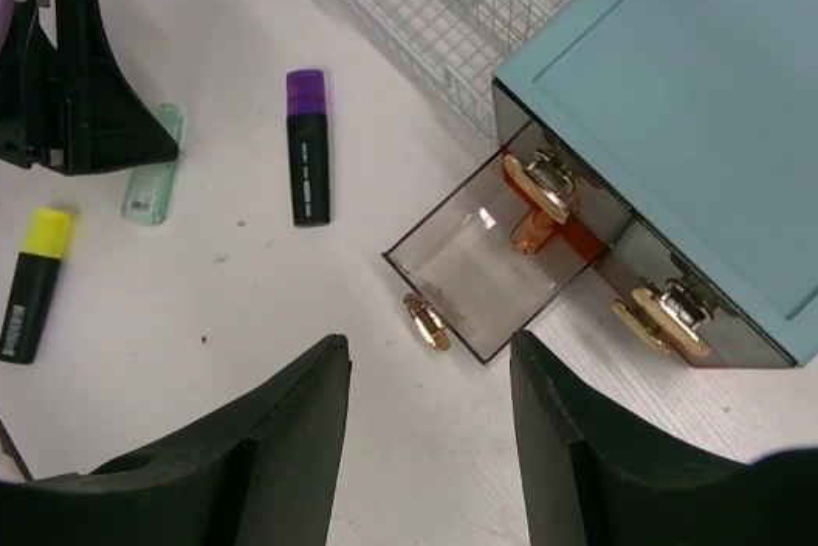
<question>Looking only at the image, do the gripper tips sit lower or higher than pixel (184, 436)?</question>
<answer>The gripper tips are higher in the image.</answer>
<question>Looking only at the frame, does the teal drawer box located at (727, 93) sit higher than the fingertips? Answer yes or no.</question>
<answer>Yes.</answer>
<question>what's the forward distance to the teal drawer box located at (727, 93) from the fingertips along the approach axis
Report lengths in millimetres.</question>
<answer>Something like 124 millimetres.</answer>
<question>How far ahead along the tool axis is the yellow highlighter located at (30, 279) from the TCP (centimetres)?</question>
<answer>About 17.4 centimetres along the axis.</answer>
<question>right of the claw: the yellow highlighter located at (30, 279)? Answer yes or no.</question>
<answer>no</answer>
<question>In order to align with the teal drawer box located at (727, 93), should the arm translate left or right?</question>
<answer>Right, as far as I can tell.</answer>
